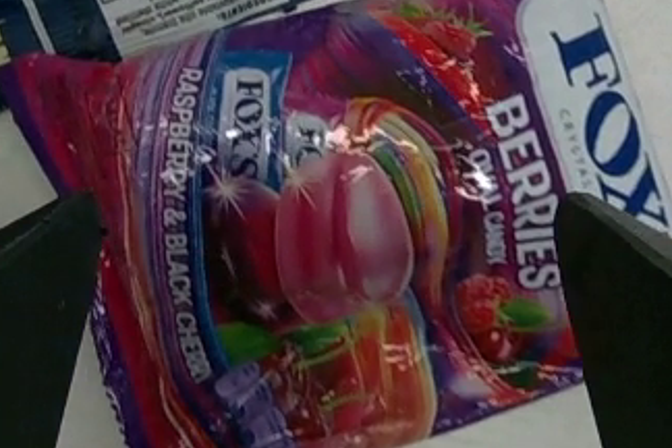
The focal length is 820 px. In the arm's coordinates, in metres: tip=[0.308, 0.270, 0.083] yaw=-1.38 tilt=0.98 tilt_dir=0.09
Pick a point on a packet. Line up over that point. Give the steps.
Packet: at (328, 187)
Spot straight below the gripper: (303, 211)
Error right in the image ≈ 0.005 m
Error up in the image ≈ 0.006 m
Image right, in the arm's axes = (cos(yaw), sin(yaw)) = (cos(-1.38), sin(-1.38)) = (0.190, -0.982)
Image up, in the arm's axes = (-sin(yaw), cos(yaw)) = (0.982, 0.190)
Move = error right × image right + error up × image up = 0.005 × (0.190, -0.982) + 0.006 × (0.982, 0.190) = (0.007, -0.004) m
Goal = tip + move = (0.308, 0.270) + (0.007, -0.004) = (0.315, 0.266) m
Length of the move = √(0.007² + (-0.004)²) = 0.008 m
Lined up before the move (within 0.02 m)? 0.008 < 0.02, so yes
